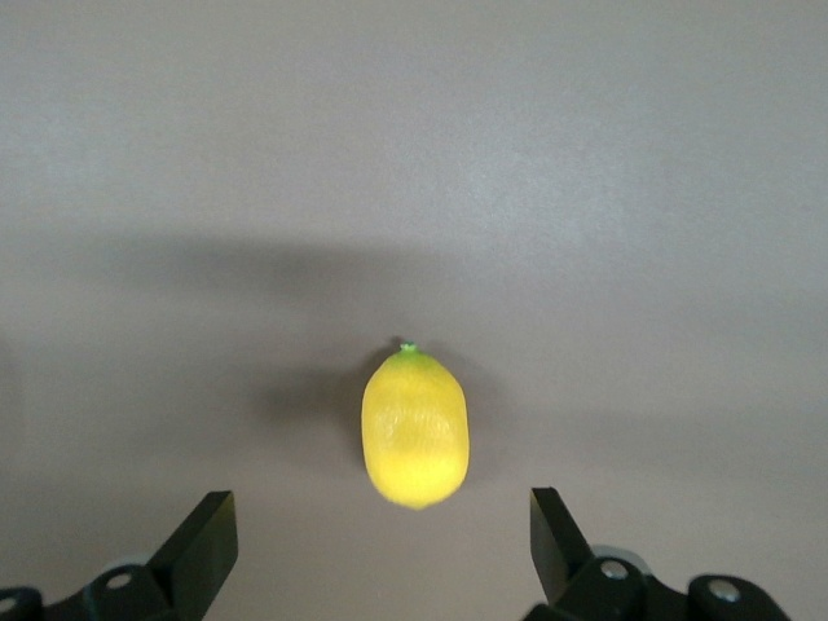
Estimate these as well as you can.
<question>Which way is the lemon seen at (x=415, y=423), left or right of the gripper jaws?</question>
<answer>right</answer>
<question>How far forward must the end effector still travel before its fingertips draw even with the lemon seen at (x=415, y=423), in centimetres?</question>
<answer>8.4 centimetres</answer>
